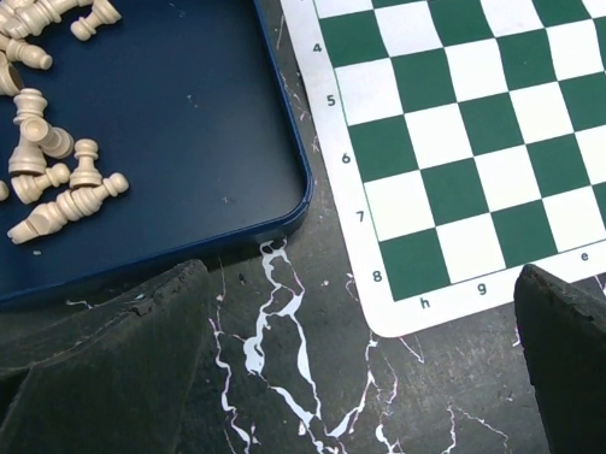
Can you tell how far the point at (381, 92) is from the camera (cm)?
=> approx. 32.4 cm
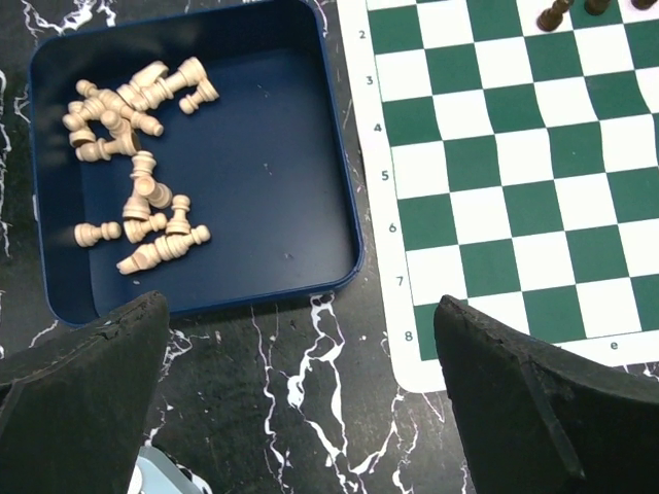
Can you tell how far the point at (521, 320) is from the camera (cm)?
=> approx. 30.3 cm
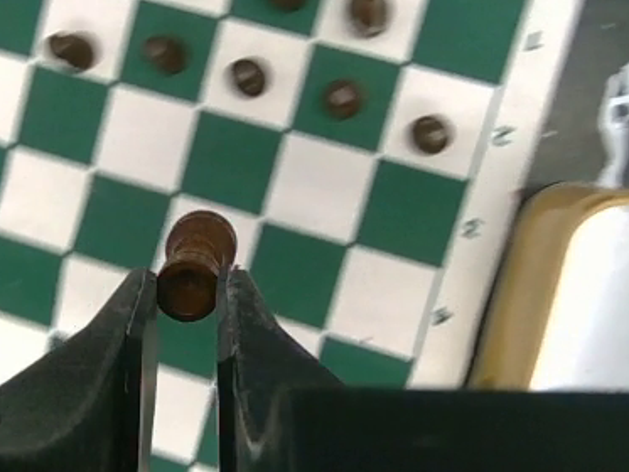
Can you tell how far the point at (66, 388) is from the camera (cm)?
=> approx. 8.3 cm
